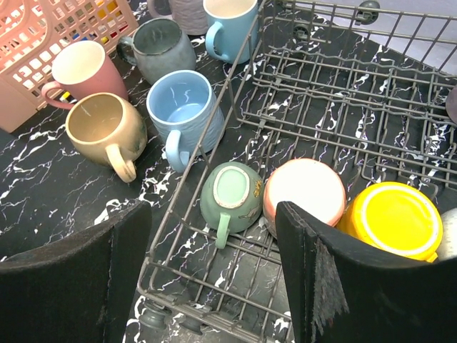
Before I do anything, I need to know how wide the tan cup @ (105, 128) is. (Unit: meters) Format: JSON

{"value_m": 0.110}

gripper aperture needed for the green cup @ (232, 191) in meters? Format: JSON

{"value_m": 0.087}

Not the pixel distance, the real one: how far is the ribbed blue mug @ (181, 99) from the green cup @ (232, 191) in meters? Format: JSON

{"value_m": 0.190}

